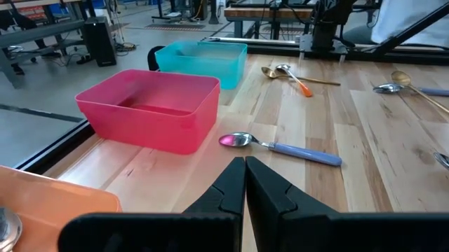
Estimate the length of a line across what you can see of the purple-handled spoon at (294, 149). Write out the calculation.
Actual size: about 16.3 cm
Edges: (221, 136), (341, 158)
Apparent size = sqrt((341 - 221)^2 + (158 - 136)^2) = 122 px
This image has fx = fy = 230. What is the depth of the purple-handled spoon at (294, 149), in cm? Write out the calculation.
Depth = focal length * actual size / apparent size = 230 * 16.3 / 122 = 30.7 cm
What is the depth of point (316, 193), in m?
0.253
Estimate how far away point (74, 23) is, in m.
3.154
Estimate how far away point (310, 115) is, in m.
0.391
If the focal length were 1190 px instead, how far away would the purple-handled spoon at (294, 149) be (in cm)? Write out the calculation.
Depth = focal length * actual size / apparent size = 1190 * 16.3 / 122 = 159.0 cm
